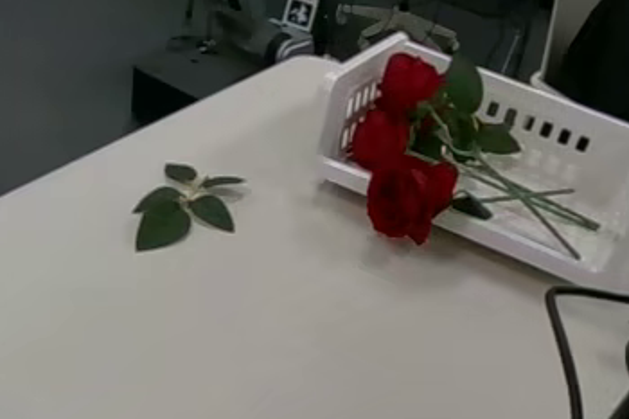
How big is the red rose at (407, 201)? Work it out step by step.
Actual size ≈ 8.1 cm
Endpoints: (399, 237), (419, 158)
Size in the image = √((419 - 399)² + (237 - 158)²) = 81 px
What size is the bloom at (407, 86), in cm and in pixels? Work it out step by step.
Actual size ≈ 7.0 cm
Endpoints: (394, 114), (421, 60)
Size in the image = √((421 - 394)² + (114 - 60)²) = 60 px
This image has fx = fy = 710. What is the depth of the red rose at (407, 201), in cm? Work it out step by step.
Depth = focal length × actual size / size in the image = 710 × 8.1 / 81 = 71.0 cm
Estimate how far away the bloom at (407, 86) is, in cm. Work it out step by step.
Depth = focal length × actual size / size in the image = 710 × 7.0 / 60 = 82.8 cm
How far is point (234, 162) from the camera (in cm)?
79.3
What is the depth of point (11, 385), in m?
0.475
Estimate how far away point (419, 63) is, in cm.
80.3
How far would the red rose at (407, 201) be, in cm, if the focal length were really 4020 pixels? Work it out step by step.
Depth = focal length × actual size / size in the image = 4020 × 8.1 / 81 = 402.0 cm
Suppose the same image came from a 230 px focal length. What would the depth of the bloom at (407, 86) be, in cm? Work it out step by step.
Depth = focal length × actual size / size in the image = 230 × 7.0 / 60 = 26.8 cm
